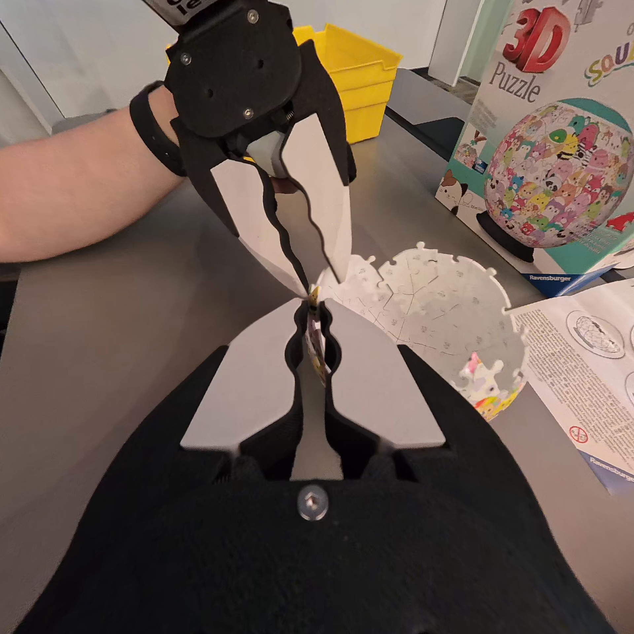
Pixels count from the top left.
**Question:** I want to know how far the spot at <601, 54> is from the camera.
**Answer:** ~18.5 cm

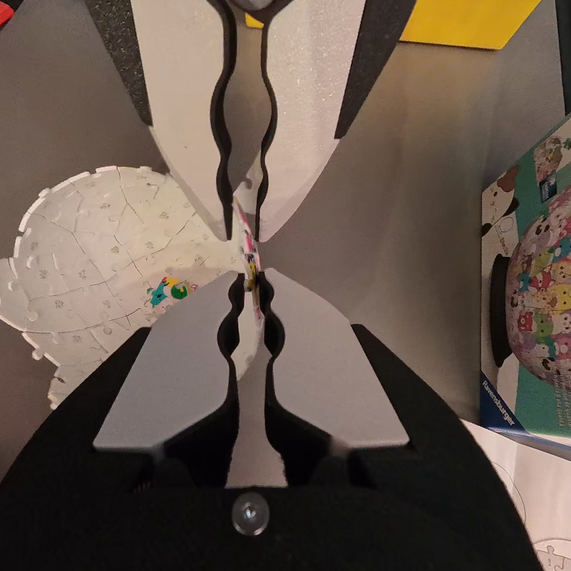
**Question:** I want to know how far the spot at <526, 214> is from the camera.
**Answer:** ~23.3 cm

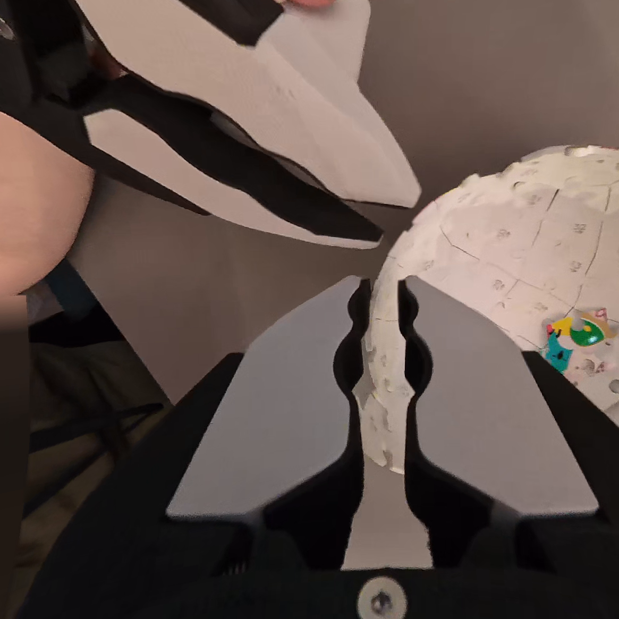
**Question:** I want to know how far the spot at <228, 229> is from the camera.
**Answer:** ~29.3 cm

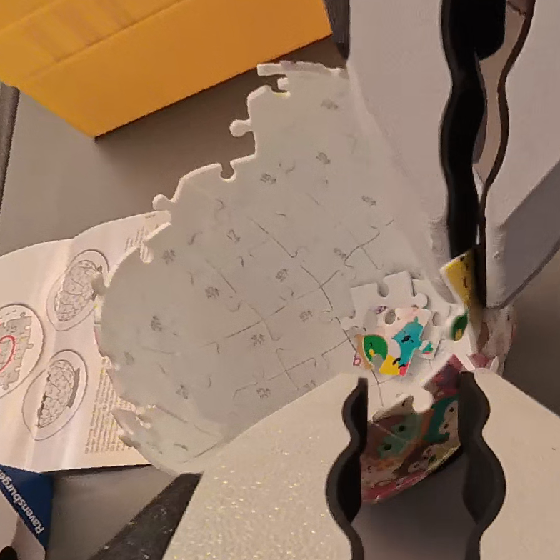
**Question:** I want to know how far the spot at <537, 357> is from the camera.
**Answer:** ~20.3 cm

